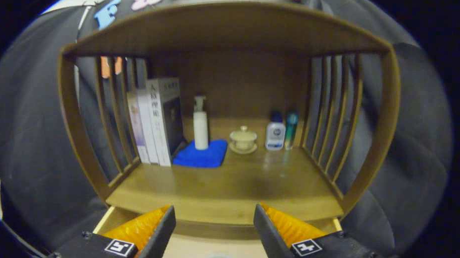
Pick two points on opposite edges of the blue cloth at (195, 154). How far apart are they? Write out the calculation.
Actual span ≈ 14.3 cm
Edge pixels: (176, 156), (225, 153)
Span in the image = √((225 − 176)² + (156 − 153)²) = 49 px
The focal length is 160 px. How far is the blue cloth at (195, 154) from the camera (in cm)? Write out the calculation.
Distance from the camera = focal length × actual span / span in the image = 160 × 14.3 / 49 = 46.7 cm
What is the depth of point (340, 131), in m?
0.281
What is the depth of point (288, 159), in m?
0.444
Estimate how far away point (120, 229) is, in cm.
8.5
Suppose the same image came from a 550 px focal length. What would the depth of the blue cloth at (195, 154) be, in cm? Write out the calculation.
Distance from the camera = focal length × actual span / span in the image = 550 × 14.3 / 49 = 160.5 cm
